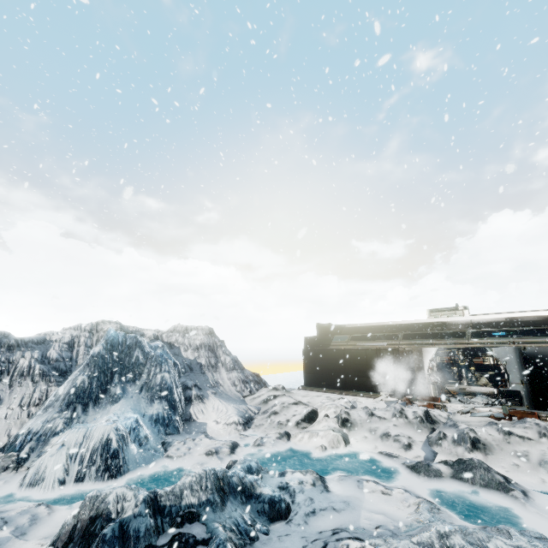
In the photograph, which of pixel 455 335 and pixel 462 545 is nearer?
pixel 462 545

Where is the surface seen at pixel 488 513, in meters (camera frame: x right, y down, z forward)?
(5.69, 6.35, 7.27)

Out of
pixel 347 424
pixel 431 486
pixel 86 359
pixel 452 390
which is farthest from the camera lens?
pixel 452 390

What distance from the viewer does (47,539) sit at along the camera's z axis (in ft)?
19.6

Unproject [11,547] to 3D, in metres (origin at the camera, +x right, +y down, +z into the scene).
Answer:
(-5.54, 5.78, 5.79)

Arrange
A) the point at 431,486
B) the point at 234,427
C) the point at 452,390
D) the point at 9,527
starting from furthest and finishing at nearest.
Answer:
the point at 452,390, the point at 234,427, the point at 431,486, the point at 9,527

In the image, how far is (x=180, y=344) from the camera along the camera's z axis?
20.3 metres

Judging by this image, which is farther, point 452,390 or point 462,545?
point 452,390

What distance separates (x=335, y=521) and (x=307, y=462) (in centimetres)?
413

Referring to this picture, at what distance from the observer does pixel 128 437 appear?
33.7ft

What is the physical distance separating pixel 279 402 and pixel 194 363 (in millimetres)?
6674

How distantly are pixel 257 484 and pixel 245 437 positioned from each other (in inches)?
226

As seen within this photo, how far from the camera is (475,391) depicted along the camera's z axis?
18609 mm

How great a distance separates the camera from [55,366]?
15609mm

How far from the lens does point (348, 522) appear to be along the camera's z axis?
650cm

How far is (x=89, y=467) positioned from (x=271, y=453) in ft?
20.9

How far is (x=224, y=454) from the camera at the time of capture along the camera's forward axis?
1052 cm

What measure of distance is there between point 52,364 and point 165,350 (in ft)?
19.8

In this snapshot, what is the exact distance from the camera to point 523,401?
1239cm

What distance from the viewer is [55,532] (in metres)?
6.29

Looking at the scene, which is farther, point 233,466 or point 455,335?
point 455,335

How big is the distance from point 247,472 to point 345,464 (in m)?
4.39

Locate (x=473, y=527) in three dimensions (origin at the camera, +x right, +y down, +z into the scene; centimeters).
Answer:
(463, 587, 635)
